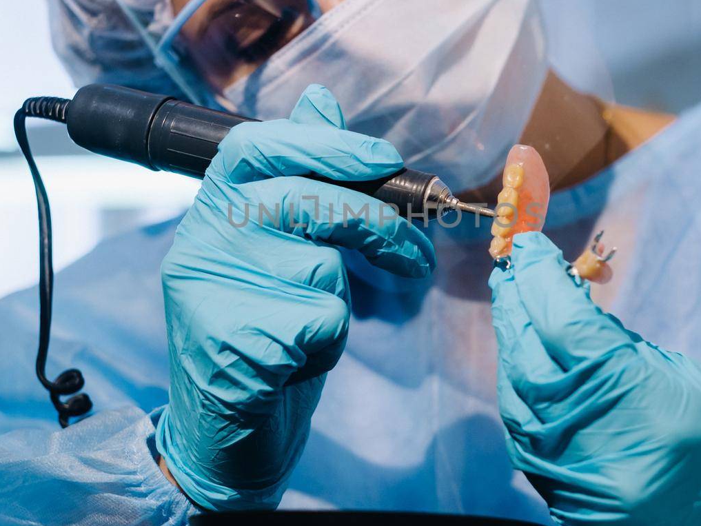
1. Width across the dental handpiece at x=201, y=141, please.
Around 0.03 meters, I'd say.
2. Give me a length estimate for the dental handpiece at x=201, y=141.
I'd guess 0.19 meters.
3. How far away does the dental prosthesis with metal clasp at x=533, y=213 sit from the point where this was shot?
Close to 0.42 meters.
4. How far does the camera sit from the black power cable at x=45, y=265?
Somewhere near 0.49 meters.
